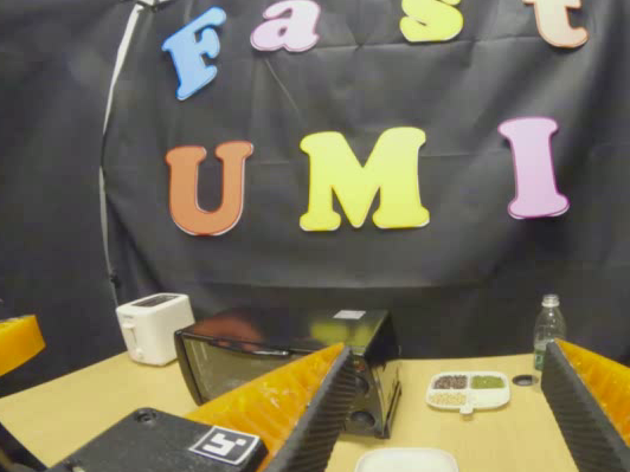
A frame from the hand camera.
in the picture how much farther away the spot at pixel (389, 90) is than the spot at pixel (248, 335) Around 14.5 in
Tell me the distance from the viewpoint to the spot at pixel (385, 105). Around 38.6 in
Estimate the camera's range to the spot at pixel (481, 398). Around 23.0 in
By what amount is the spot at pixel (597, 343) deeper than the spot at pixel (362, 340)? Around 8.1 in
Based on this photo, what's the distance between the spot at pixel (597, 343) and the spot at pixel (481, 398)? Around 18.4 in
